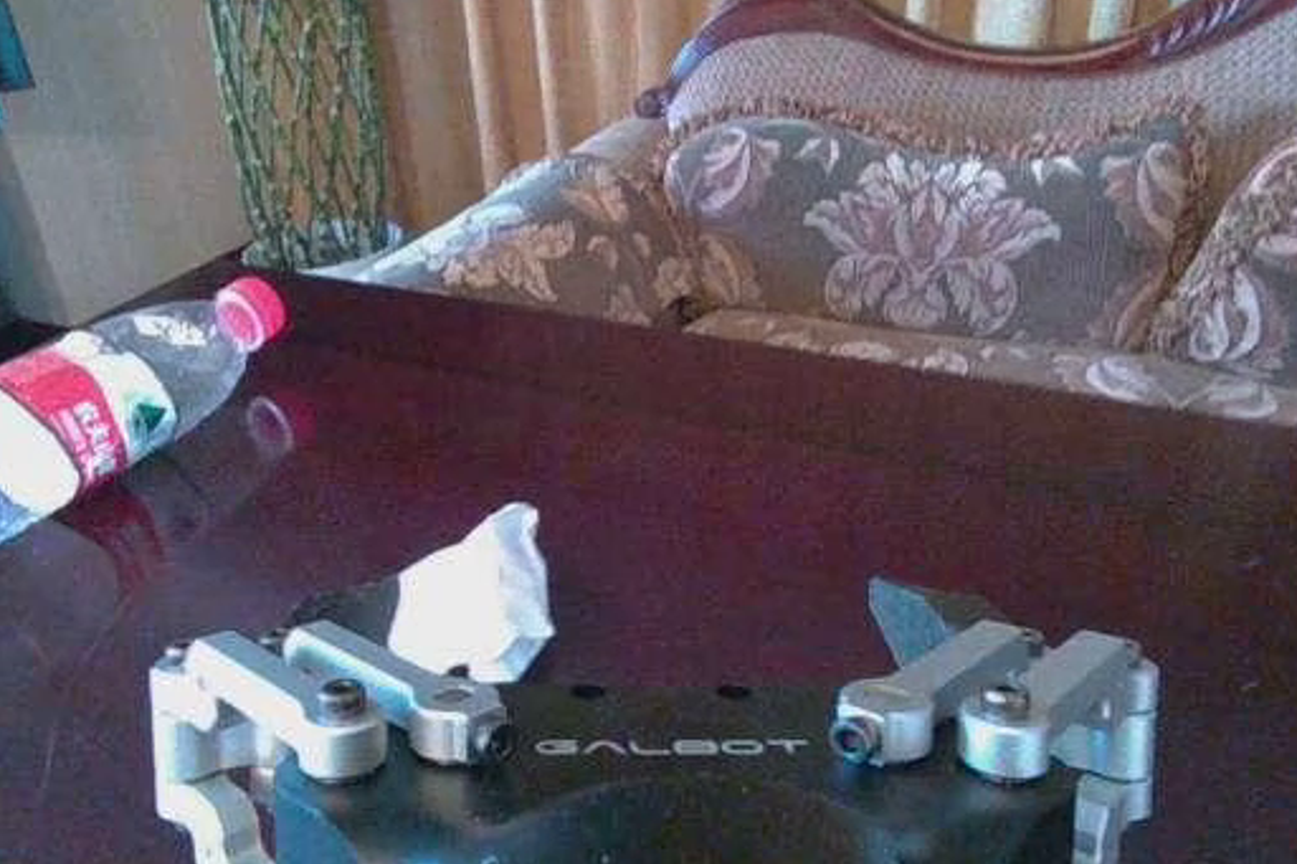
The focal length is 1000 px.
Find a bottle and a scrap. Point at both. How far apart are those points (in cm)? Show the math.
Bottle: pixel (21, 437), depth ≈ 37.9 cm
Scrap: pixel (474, 599), depth ≈ 29.1 cm
Difference across the image ≈ 18.9 cm
Depth difference = 37.9 - 29.1 = 8.8 cm
Total distance = √(difference across the image² + depth difference²) = √(18.9² + 8.8²) = 20.8 cm
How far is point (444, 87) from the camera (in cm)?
257.3
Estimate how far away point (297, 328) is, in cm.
55.5
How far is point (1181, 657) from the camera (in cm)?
28.7
